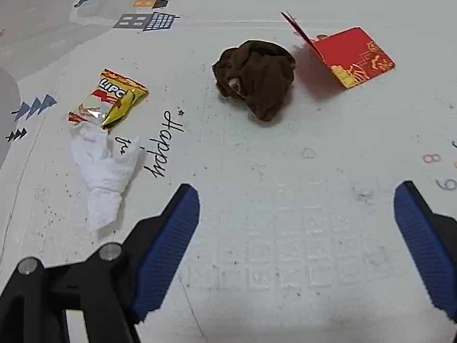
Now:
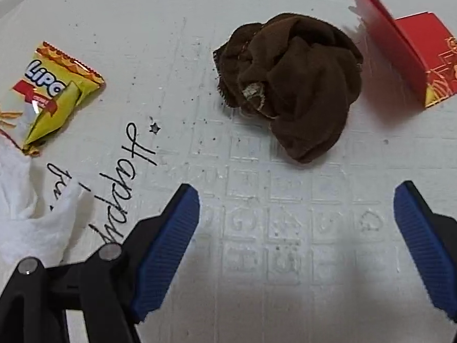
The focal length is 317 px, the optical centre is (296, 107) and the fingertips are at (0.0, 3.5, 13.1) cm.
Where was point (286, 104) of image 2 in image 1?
[250, 86]
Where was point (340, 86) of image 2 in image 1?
[278, 75]
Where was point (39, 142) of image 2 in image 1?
[110, 125]
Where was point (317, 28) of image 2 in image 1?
[266, 46]
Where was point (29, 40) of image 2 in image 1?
[90, 69]
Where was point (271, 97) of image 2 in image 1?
[243, 84]
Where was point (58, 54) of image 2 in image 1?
[116, 75]
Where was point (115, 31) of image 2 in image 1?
[150, 61]
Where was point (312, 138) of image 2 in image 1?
[266, 104]
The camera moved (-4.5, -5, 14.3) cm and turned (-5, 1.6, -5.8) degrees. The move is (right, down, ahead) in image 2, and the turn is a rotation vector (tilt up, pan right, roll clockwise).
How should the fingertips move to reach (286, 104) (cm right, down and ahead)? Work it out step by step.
Match in image 1: (250, 86)
Lens distortion: small
With the camera's turn undone = (250, 86) rotated by (5, -1.6, 5.8) degrees = (244, 53)
Parallax in y = 53 - 104 = -51 px
Pixels from centre = 53 - 107 = -54 px
Depth = (focal length × move down - pixels from centre × move ahead) / parallax = (317 × (-5) - (-54) × 14.3) / (-51) = (-1585 - (-772.2)) / (-51) = -812.8 / (-51) = 15.9 cm
Right of the camera = (x - centre x) × depth / focal length = (286 - 296) × 15.9 / 317 = -0.5 cm
Down from the camera = (y - centre y) × depth / focal length = (104 - 107) × 15.9 / 317 = -0.2 cm
Offset = (right, down, depth) - fingertips = (-0.5, -0.2, 15.9) - (0.0, 3.5, 13.1) = (-0.5, -3.7, 2.8) cm
Between the fingers? no
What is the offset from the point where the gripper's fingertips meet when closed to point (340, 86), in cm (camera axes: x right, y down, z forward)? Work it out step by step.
Match in image 1: (278, 75)
Lens distortion: small
With the camera's turn undone = (278, 75) rotated by (5, -1.6, 5.8) degrees = (274, 45)
Parallax in x = 274 - 340 = -66 px
Pixels from centre = 274 - 296 = -22 px
Depth = (focal length × move right - pixels from centre × move ahead) / parallax = (317 × (-4.5) - (-22) × 14.3) / (-66) = (-1426.5 - (-314.6)) / (-66) = -1111.9 / (-66) = 16.8 cm
Right of the camera = (x - centre x) × depth / focal length = (340 - 296) × 16.8 / 317 = 2.3 cm
Down from the camera = (y - centre y) × depth / focal length = (86 - 107) × 16.8 / 317 = -1.1 cm
Offset = (right, down, depth) - fingertips = (2.3, -1.1, 16.8) - (0.0, 3.5, 13.1) = (2.3, -4.6, 3.7) cm
Between the fingers? no
